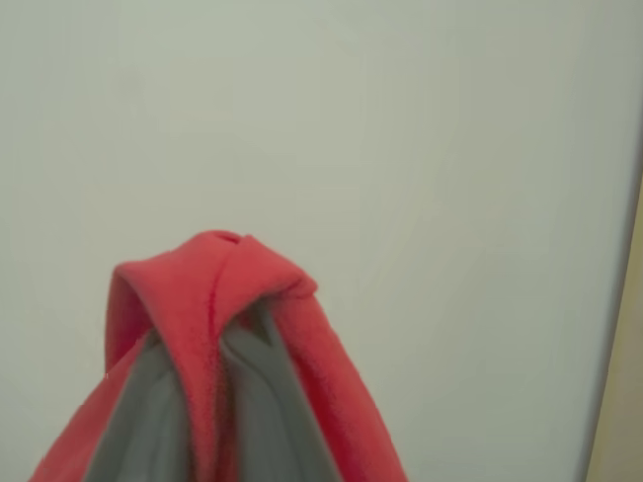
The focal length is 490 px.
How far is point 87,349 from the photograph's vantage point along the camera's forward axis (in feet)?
1.573

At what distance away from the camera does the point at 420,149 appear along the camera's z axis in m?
0.656

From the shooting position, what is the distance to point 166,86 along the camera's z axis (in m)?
0.500

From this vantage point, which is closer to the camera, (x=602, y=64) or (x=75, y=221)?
(x=75, y=221)

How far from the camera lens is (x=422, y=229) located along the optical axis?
669 millimetres

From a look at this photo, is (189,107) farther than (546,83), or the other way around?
(546,83)

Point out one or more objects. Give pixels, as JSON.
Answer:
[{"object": "clothing", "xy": [212, 262]}]

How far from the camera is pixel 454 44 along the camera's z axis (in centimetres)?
67.3

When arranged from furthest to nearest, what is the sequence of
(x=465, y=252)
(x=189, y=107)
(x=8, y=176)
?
(x=465, y=252) → (x=189, y=107) → (x=8, y=176)

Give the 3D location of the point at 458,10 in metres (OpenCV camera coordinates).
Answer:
(0.174, -0.299, 0.673)

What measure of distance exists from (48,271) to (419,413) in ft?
1.750

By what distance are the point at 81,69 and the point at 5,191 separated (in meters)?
0.143

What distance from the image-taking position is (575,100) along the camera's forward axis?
0.733m

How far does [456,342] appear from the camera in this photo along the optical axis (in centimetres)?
72.5

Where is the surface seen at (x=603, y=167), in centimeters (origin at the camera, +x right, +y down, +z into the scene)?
(40.8, -10.7, 78.5)

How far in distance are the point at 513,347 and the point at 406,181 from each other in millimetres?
328

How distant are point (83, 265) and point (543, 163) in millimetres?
650

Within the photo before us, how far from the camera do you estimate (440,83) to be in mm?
667
